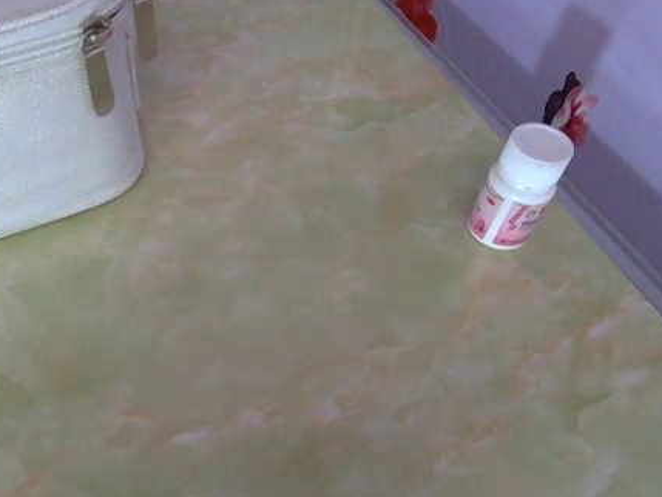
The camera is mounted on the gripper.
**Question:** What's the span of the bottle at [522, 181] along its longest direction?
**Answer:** approximately 55 mm

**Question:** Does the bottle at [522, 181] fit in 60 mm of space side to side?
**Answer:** yes

